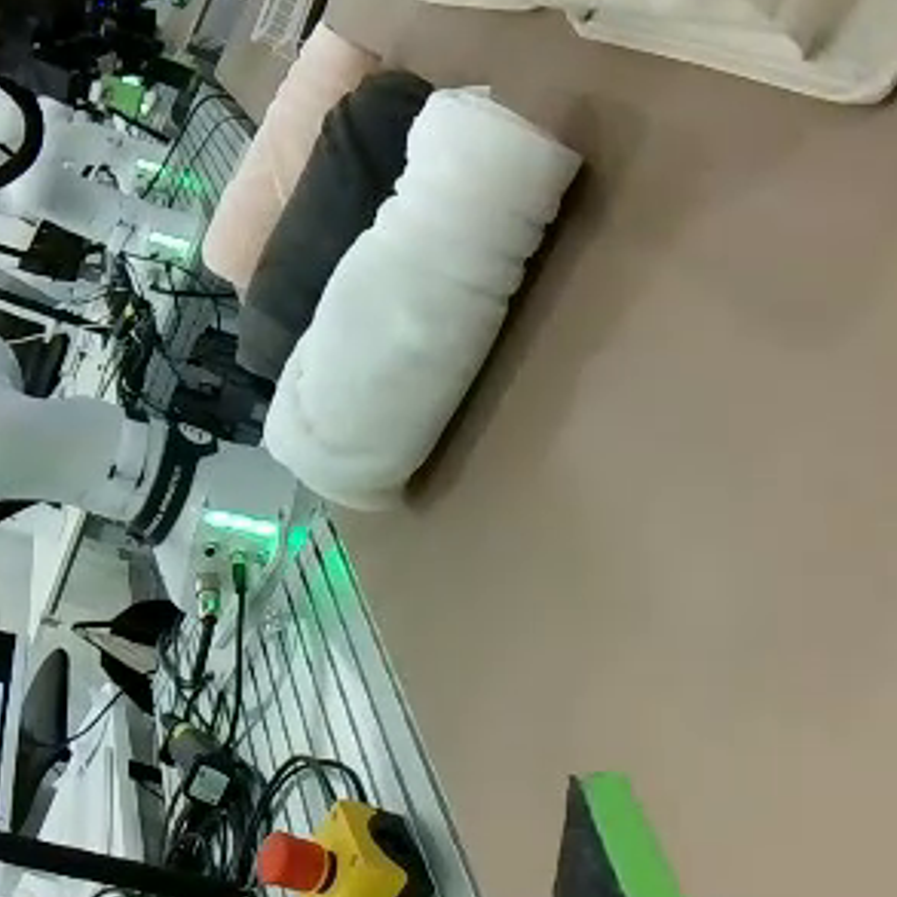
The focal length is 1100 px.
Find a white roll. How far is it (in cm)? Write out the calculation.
Position in the image: (387, 362)
Opposite edges: (315, 491), (516, 116)
Size in the image = sqrt((516 - 315)^2 + (491 - 116)^2) = 425 px
True size ≈ 20.8 cm
Distance = focal length * true size / size in the image = 1100 * 20.8 / 425 = 53.8 cm
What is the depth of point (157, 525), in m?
1.123
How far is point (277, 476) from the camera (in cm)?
112.6
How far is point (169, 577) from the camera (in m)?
1.155
